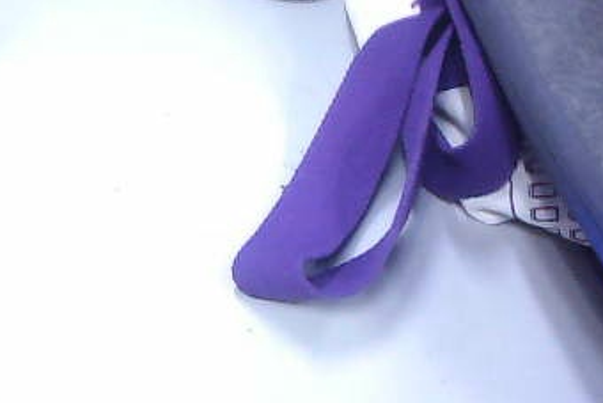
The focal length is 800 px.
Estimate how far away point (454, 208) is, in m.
0.325
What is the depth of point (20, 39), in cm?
41.7
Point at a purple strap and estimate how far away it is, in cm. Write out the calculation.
Position in the image: (382, 110)
Opposite edges: (326, 112), (466, 196)
Apparent size = √((466 − 326)² + (196 − 112)²) = 163 px
Physical size ≈ 6.5 cm
Distance = focal length × physical size ÷ apparent size = 800 × 6.5 ÷ 163 = 31.9 cm
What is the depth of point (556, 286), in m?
0.293
